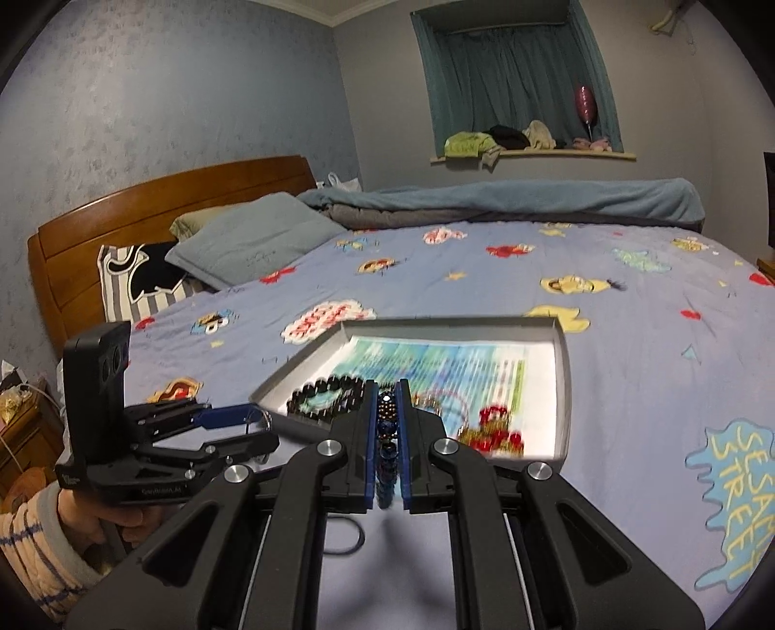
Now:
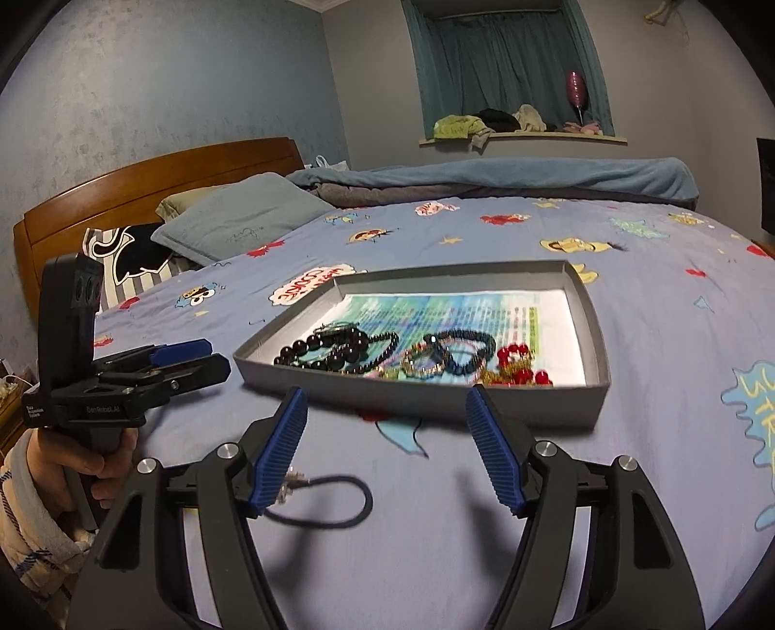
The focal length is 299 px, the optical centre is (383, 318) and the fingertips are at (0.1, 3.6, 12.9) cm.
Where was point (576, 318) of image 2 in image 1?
[558, 374]
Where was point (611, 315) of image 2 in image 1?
[593, 369]
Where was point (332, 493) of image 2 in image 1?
[332, 527]
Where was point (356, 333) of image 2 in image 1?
[359, 382]
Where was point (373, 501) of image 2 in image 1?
[364, 536]
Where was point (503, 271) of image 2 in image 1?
[497, 324]
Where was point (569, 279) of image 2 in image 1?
[557, 335]
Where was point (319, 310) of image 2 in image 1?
[327, 352]
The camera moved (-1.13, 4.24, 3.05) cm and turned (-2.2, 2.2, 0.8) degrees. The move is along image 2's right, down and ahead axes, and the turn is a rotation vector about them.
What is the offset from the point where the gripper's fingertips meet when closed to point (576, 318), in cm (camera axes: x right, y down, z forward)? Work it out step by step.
Match in image 1: (558, 374)
Lens distortion: too large to triangulate
Depth ≈ 21.7 cm
Right of the camera ≈ 16.5 cm
Down from the camera ≈ 0.0 cm
From the fingertips = (right, down, depth) - fingertips = (16.5, 0.0, 21.7) - (0.1, 3.6, 12.9) = (16.4, -3.6, 8.8) cm
Between the fingers? no
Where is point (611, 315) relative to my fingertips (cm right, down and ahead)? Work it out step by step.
Match in image 1: (593, 369)
Lens distortion: too large to triangulate
Depth ≈ 21.7 cm
Right of the camera ≈ 21.1 cm
Down from the camera ≈ -0.2 cm
From the fingertips = (right, down, depth) - fingertips = (21.1, -0.2, 21.7) - (0.1, 3.6, 12.9) = (21.0, -3.8, 8.8) cm
Between the fingers? no
